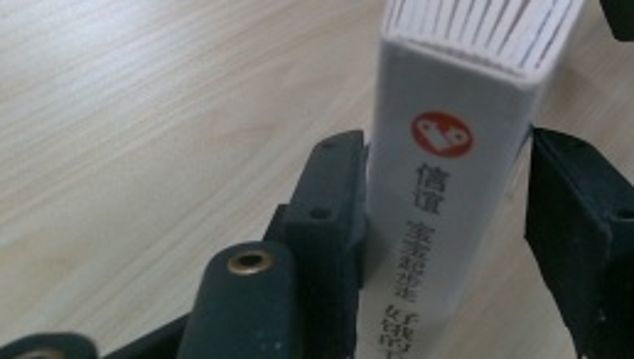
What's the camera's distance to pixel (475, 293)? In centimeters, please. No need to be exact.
Its depth is about 17 cm.
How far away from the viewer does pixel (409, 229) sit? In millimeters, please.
72 mm from the camera.
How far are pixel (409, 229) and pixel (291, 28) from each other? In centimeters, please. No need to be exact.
Roughly 20 cm in a straight line.
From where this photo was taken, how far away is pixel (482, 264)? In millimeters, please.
Depth: 175 mm.
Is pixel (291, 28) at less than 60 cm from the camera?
Yes
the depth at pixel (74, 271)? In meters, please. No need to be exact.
Depth: 0.18 m.
